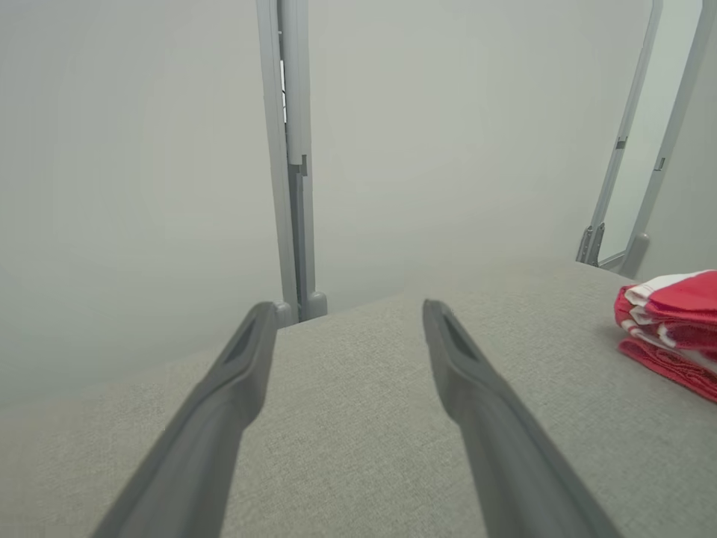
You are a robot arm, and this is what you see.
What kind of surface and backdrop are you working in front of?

A grey surface with pale panels behind

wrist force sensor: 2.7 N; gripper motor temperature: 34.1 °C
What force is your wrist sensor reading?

2.7 N

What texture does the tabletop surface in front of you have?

Fine, grainy speckles

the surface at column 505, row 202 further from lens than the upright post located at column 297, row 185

yes

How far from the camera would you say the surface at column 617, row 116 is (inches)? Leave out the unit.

41.1

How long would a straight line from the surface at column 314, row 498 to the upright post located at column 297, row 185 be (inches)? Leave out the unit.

20.6

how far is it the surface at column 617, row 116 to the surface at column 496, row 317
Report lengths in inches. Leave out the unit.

39.2

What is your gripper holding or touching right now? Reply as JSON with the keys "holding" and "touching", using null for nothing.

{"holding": null, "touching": null}

